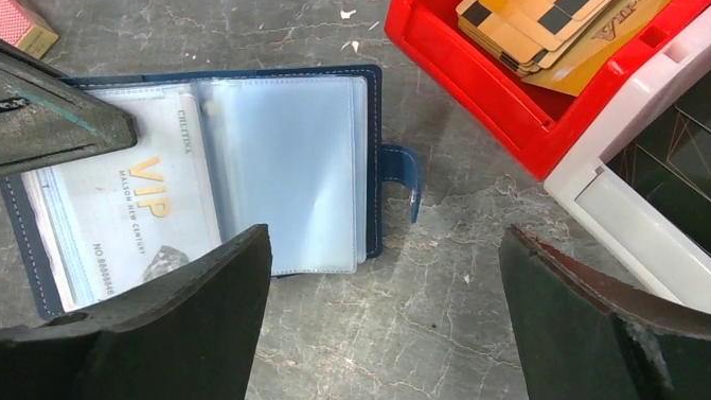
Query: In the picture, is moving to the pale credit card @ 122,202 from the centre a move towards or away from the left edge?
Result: towards
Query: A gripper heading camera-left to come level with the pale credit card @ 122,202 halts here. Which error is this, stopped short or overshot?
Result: stopped short
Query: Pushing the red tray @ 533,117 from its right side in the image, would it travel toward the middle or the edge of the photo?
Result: the middle
